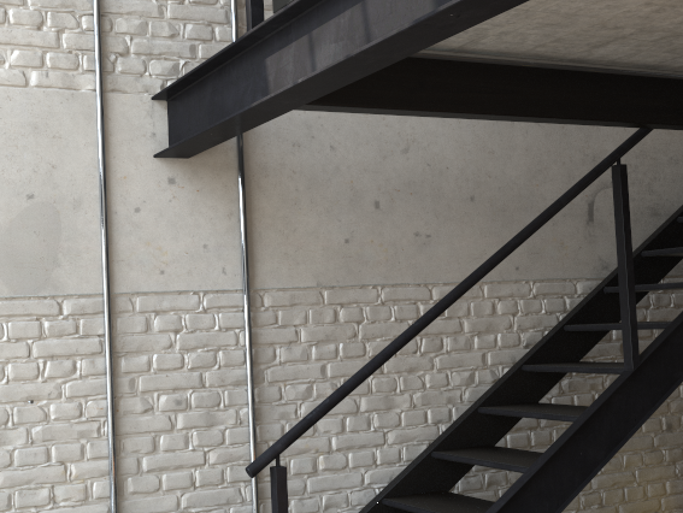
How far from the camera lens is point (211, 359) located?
13.9 ft

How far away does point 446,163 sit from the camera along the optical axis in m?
4.83

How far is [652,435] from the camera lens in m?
5.29

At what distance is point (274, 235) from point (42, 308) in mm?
988

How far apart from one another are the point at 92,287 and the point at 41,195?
1.28 ft

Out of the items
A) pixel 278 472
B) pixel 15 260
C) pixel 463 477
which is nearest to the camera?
pixel 278 472

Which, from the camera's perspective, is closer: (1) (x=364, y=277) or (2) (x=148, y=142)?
(2) (x=148, y=142)

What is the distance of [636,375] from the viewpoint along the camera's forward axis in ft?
13.3

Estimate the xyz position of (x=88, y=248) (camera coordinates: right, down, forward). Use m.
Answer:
(-0.96, -0.03, 4.05)

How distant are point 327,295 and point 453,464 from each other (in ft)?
2.90

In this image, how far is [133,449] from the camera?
4076 mm

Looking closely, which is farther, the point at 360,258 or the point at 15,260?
the point at 360,258

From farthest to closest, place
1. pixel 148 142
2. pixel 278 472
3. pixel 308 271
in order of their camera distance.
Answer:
pixel 308 271, pixel 148 142, pixel 278 472

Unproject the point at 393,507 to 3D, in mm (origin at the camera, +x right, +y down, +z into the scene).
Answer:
(210, 1018, 4326)

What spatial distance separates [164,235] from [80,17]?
90cm

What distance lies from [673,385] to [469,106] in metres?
1.42

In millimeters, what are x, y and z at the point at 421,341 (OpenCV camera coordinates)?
(351, 375, 4706)

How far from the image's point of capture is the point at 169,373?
13.7 feet

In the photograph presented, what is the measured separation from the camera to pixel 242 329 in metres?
4.32

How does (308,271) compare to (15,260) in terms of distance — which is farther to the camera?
(308,271)

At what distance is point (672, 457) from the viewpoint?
533 centimetres

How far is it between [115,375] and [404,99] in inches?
60.8

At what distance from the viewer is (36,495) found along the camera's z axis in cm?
390
